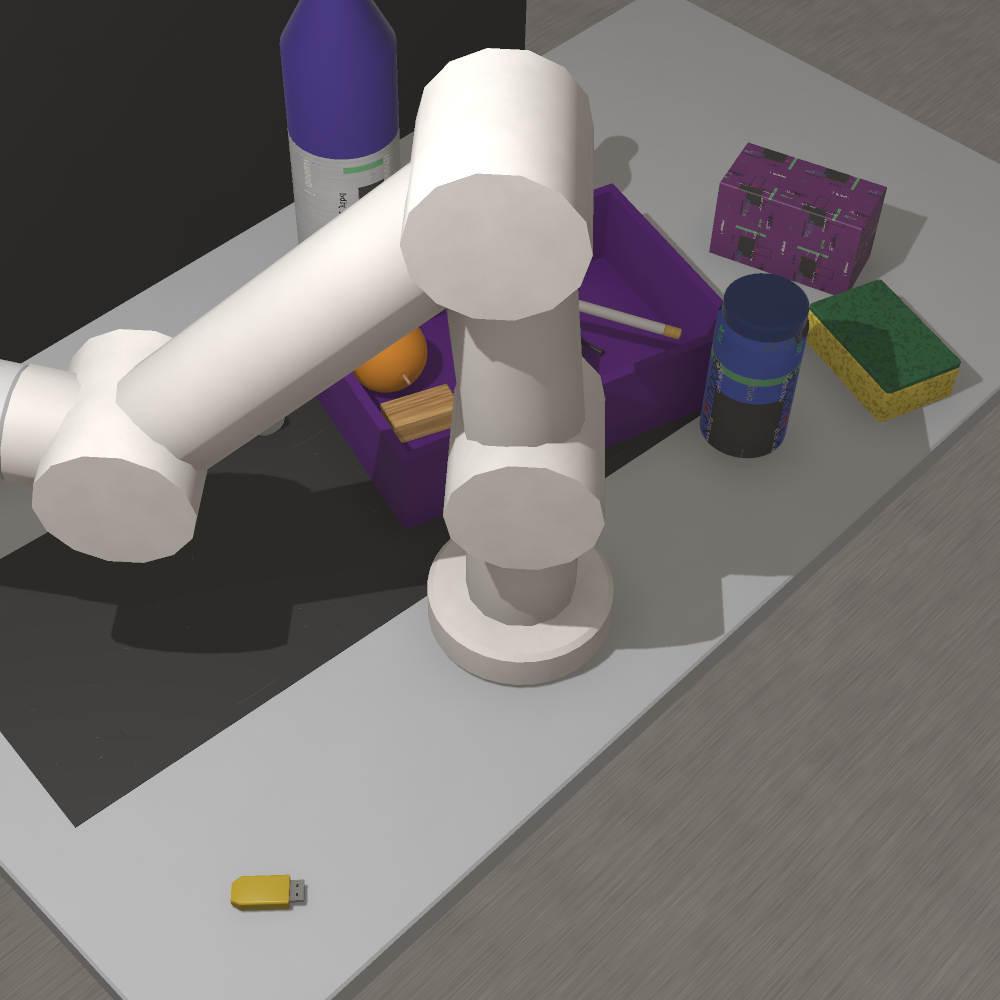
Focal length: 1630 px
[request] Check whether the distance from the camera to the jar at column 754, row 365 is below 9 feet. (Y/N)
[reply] Y.
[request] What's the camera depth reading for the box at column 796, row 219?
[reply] ~4.5 feet.
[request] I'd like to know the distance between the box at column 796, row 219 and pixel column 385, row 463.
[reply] ~1.4 feet.
